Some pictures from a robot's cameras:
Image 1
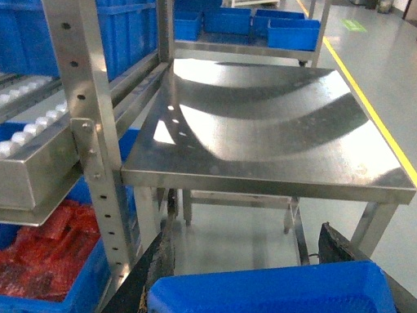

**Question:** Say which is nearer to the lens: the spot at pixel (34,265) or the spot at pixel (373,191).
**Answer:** The spot at pixel (373,191).

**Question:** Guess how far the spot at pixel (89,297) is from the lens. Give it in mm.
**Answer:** Roughly 775 mm.

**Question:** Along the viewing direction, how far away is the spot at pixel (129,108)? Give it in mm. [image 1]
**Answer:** Roughly 692 mm.

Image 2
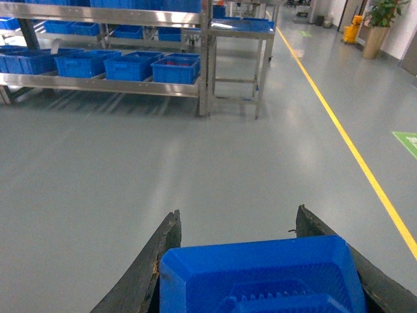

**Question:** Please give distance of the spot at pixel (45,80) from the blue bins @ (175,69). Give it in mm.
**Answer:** Roughly 1148 mm.

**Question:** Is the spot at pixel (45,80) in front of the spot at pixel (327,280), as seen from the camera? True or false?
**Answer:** False.

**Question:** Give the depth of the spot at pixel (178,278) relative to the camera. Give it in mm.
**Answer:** Roughly 68 mm.

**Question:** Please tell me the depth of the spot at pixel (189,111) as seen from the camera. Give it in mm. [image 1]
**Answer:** Roughly 817 mm.

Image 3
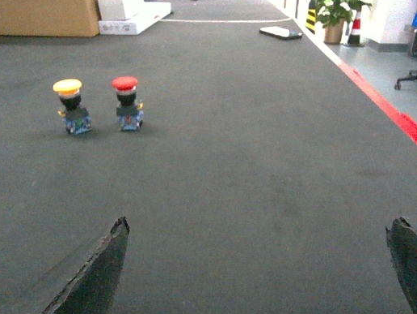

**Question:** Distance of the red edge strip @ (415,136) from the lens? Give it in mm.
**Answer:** Roughly 510 mm.

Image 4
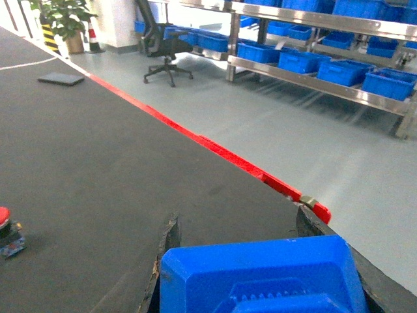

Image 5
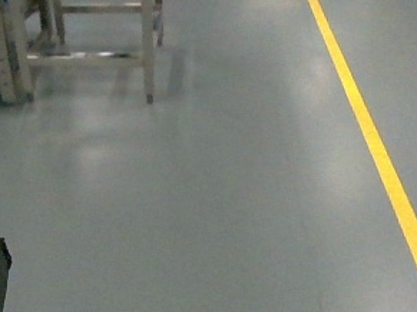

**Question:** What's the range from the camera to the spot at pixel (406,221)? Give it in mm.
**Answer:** Roughly 1661 mm.

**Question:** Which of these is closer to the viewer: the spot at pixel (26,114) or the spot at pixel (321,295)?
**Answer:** The spot at pixel (321,295).

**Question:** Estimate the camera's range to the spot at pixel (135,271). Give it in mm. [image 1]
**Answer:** Roughly 74 mm.

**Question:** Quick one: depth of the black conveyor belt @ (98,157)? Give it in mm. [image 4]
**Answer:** Roughly 650 mm.

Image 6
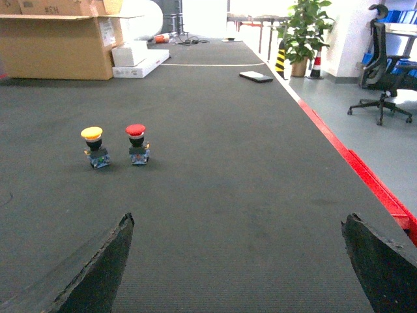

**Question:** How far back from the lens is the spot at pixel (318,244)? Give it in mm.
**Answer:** Roughly 372 mm.

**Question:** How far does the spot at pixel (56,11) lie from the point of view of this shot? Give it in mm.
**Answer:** Roughly 1042 mm.

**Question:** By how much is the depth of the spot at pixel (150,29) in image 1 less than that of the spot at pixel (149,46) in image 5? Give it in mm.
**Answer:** 992 mm.

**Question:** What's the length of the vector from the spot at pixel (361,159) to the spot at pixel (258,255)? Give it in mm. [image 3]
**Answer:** Roughly 237 mm.

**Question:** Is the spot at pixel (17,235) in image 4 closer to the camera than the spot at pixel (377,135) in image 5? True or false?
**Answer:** True.

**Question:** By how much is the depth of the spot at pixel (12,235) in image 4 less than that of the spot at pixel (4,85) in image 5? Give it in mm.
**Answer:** 1703 mm.

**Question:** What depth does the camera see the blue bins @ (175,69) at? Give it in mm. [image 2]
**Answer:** Roughly 2172 mm.

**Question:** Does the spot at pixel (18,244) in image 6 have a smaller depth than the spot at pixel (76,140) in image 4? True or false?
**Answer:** True.

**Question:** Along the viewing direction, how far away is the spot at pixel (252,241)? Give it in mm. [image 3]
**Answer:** Roughly 324 mm.

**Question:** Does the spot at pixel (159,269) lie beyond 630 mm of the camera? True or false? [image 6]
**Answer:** False.

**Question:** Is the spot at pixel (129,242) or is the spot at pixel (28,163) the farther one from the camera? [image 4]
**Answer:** The spot at pixel (28,163).

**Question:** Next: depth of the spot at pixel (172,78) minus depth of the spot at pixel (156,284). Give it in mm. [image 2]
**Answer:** Roughly 2155 mm.

